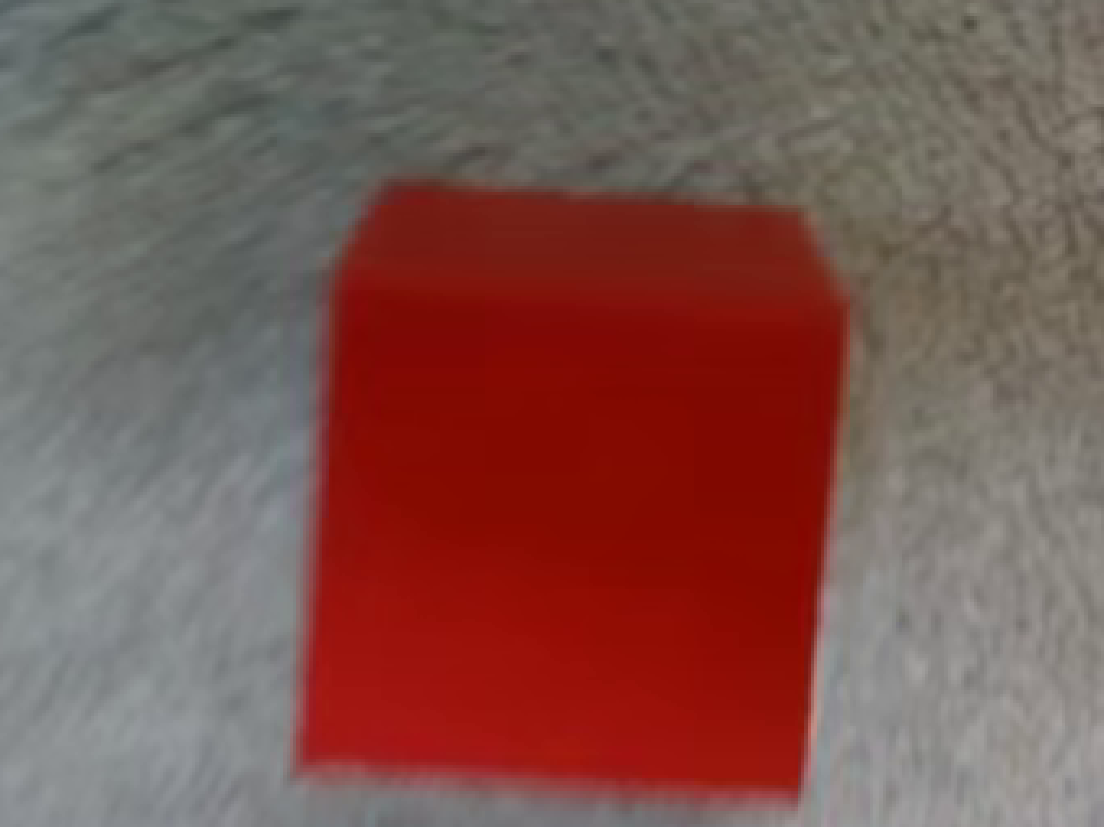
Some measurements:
<question>How wide must the gripper open to fit around the red cube?
A. 4 cm
B. 7 cm</question>
<answer>A</answer>
<question>Compute the depth of the red cube in camera coordinates.
A. 15 cm
B. 26 cm
C. 45 cm
D. 9 cm</question>
<answer>A</answer>
